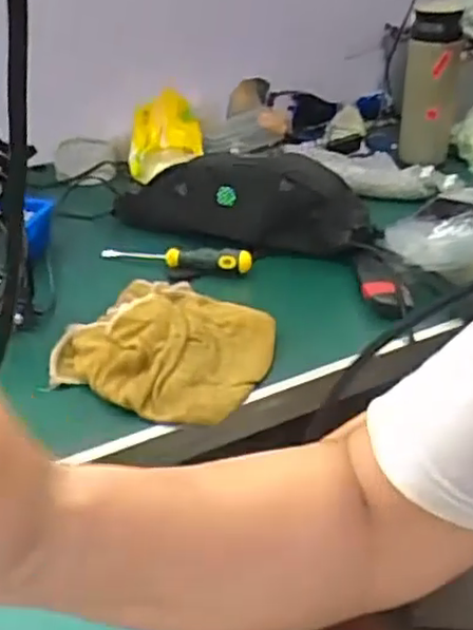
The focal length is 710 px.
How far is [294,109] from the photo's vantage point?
3.669ft

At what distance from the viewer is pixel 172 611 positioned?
0.808ft

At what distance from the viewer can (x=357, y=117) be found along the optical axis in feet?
3.580

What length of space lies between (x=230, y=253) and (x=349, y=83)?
2.107 ft

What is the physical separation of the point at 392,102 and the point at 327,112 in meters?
0.106

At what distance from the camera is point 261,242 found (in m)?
0.756

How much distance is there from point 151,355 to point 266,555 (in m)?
0.310

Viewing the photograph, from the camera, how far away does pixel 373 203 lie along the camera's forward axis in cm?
87.1

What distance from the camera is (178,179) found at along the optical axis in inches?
32.45

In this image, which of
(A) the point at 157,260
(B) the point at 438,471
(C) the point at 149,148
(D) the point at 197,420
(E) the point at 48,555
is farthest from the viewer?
(C) the point at 149,148

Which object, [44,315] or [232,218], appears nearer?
[44,315]

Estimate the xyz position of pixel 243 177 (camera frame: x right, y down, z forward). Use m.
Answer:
(0.007, -0.145, 0.740)

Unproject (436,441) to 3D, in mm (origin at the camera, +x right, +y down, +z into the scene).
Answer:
(79, 50, 284)

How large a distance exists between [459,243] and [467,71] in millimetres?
446

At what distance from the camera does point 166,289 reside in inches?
25.59

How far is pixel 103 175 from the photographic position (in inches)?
37.13

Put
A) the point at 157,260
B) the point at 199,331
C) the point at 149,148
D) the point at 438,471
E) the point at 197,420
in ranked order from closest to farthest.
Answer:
the point at 438,471
the point at 197,420
the point at 199,331
the point at 157,260
the point at 149,148

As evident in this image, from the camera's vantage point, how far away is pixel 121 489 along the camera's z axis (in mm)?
220

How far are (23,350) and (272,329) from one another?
0.214 metres

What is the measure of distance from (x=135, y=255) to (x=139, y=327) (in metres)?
0.211

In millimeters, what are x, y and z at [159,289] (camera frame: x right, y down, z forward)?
(-71, -24, 650)

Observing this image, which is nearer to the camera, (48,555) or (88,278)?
(48,555)

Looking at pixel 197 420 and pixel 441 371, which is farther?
pixel 197 420
